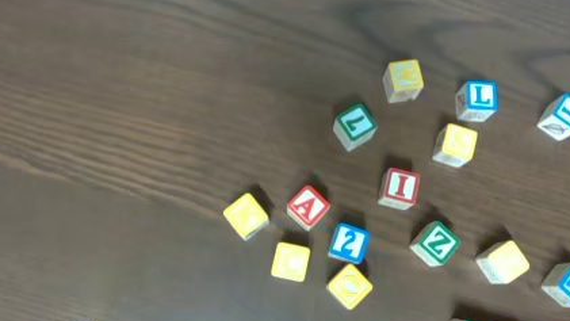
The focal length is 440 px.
[request] What is the depth value of point (358, 113)? Reply in plain English.
[reply] The camera is 16.8 inches from point (358, 113).
[request] Where along the depth axis is point (18, 102), counting from the camera? Reply in plain English.
[reply] 18.2 inches from the camera.
[request] Estimate how far from the lens point (345, 243) is. Reply in plain English.
[reply] The depth is 15.4 inches.
[request] Give the depth of point (247, 92) relative to the camera. Reply in plain English.
[reply] That's 18.3 inches.
[request] Tell me how far into the scene point (72, 262) sits, measured from the camera. Reply in plain English.
[reply] It's about 16.4 inches away.
